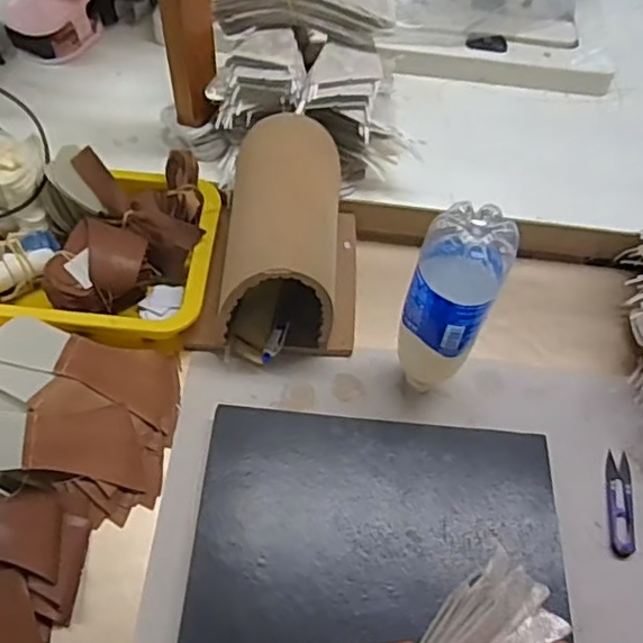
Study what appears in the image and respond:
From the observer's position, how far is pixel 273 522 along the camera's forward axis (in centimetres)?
51.6

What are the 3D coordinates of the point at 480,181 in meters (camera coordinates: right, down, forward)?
(0.185, -0.157, 0.813)

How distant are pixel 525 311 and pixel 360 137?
0.244 metres

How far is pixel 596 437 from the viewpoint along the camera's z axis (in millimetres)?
605

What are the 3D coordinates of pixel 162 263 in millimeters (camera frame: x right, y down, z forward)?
(-161, -54, 663)

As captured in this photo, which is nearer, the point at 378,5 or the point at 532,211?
the point at 378,5

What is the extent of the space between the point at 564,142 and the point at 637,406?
13.80 inches

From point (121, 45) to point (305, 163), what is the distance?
0.388 m

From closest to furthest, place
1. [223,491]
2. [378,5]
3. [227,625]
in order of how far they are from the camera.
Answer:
[227,625] → [223,491] → [378,5]

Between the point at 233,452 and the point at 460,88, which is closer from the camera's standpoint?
the point at 233,452

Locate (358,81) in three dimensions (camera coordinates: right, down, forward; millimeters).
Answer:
(32, -218, 661)

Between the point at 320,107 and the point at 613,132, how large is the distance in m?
0.385

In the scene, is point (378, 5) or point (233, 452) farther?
point (378, 5)

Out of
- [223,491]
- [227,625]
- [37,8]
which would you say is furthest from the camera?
[37,8]

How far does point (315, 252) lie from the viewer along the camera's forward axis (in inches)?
23.47

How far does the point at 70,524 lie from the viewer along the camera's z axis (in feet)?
1.693

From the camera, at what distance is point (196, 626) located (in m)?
0.465

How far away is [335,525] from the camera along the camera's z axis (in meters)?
0.518

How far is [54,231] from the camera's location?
0.670 m

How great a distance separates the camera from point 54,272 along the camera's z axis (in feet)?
1.945

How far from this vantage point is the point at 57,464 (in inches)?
20.64

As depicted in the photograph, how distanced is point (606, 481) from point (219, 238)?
436mm

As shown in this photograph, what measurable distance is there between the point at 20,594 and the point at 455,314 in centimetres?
40.5
